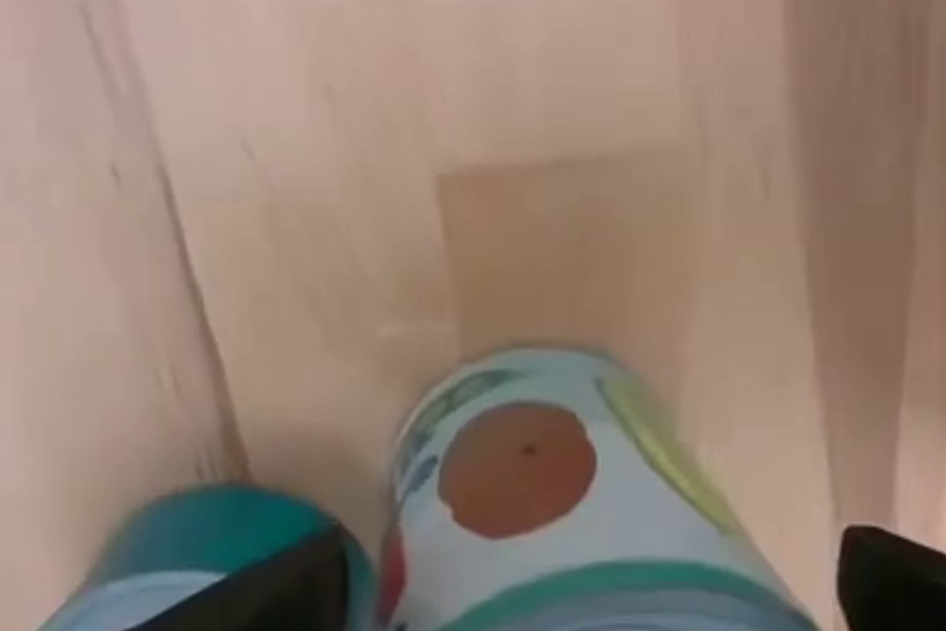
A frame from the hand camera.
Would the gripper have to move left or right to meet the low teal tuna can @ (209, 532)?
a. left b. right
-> a
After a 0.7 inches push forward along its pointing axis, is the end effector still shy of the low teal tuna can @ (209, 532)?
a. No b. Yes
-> b
